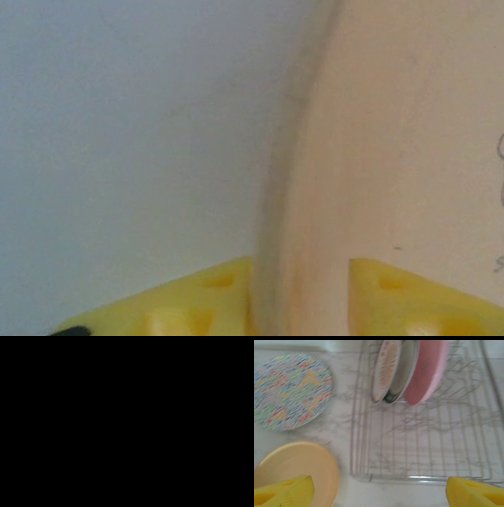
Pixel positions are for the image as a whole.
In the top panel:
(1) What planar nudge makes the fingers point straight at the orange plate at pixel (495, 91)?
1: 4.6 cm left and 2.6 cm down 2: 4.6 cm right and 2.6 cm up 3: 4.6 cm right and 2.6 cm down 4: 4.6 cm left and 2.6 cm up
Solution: 2
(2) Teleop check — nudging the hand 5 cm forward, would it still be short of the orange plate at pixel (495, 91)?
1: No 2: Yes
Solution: 1
